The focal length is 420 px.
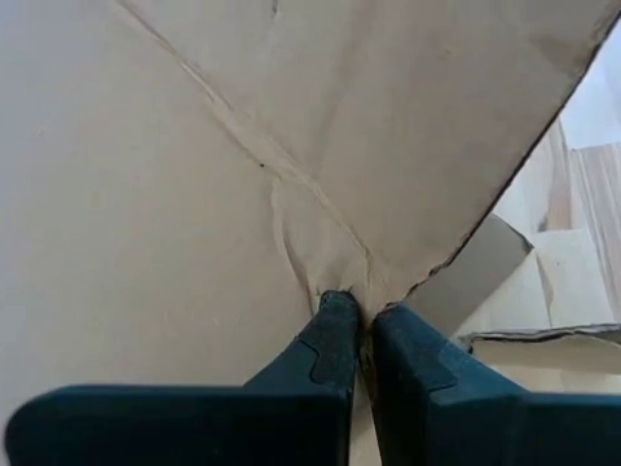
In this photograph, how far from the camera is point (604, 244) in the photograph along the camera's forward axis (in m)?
0.327

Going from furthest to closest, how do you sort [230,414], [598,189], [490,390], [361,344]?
[598,189]
[361,344]
[490,390]
[230,414]

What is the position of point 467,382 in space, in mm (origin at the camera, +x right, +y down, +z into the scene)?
(23, 22, 60)

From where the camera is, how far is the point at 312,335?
7.6 centimetres

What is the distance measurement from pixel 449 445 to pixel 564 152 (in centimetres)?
38.7

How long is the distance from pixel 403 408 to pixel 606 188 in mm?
363

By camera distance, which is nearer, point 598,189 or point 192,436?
point 192,436

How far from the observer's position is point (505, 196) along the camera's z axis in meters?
0.365

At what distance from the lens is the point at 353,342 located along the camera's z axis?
0.076 m

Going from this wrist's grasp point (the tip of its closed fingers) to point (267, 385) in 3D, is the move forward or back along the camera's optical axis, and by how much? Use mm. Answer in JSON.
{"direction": "back", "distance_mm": 51}

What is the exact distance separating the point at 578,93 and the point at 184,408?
45.2 cm

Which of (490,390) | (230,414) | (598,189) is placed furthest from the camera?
(598,189)

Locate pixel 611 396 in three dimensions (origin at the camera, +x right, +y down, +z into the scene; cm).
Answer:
(2.7, 1.4, 3.6)

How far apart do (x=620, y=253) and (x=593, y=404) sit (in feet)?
1.185

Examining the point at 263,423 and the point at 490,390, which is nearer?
the point at 263,423

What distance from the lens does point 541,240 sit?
34.4 centimetres

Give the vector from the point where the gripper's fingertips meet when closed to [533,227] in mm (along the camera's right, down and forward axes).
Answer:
(177, -25, 240)

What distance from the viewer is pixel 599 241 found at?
0.328 meters

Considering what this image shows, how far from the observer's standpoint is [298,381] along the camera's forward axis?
6.1cm

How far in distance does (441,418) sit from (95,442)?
0.039 metres

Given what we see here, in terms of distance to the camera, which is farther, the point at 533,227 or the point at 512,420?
the point at 533,227

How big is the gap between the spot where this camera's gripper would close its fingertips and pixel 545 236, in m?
0.298

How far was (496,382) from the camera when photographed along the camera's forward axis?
6.0cm

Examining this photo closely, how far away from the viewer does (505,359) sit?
1.052 feet

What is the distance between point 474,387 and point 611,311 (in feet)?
1.072

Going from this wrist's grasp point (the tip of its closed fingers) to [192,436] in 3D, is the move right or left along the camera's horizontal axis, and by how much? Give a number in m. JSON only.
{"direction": "left", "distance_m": 0.023}

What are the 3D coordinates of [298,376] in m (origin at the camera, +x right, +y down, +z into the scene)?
(-0.002, 0.021, 0.062)
